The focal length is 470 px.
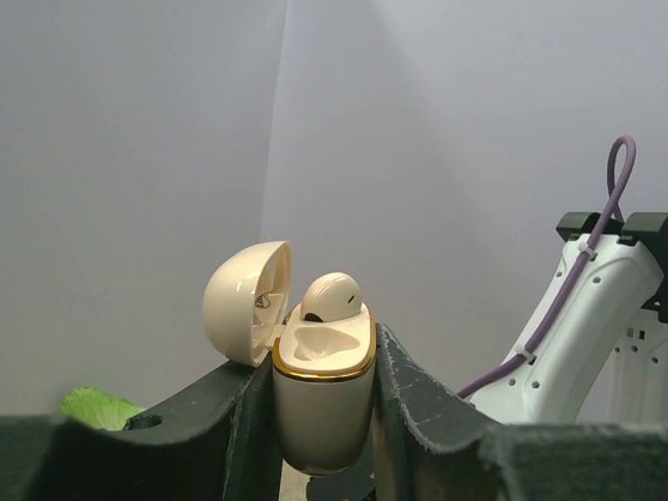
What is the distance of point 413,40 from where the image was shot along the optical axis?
896 millimetres

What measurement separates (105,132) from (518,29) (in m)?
0.706

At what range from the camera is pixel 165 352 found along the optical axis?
2.958 ft

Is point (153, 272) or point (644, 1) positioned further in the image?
point (153, 272)

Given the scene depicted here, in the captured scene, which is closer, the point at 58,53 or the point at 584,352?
the point at 584,352

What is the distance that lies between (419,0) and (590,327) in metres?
0.777

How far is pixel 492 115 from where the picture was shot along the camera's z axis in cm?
80.7

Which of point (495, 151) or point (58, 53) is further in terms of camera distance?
point (495, 151)

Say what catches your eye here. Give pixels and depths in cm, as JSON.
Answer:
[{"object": "charging case", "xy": [322, 408], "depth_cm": 9.8}]

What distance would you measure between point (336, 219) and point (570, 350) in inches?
26.85

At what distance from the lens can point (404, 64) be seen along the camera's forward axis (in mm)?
904

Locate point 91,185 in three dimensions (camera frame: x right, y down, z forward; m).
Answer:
(-0.379, -0.102, 0.746)

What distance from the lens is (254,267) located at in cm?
10.6

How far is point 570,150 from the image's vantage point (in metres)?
0.737

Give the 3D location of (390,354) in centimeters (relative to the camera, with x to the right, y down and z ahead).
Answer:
(1.4, 2.6, 11.4)

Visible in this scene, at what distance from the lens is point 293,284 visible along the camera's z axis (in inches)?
40.29

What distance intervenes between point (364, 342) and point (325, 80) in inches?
38.33

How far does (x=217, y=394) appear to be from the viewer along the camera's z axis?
3.50 inches
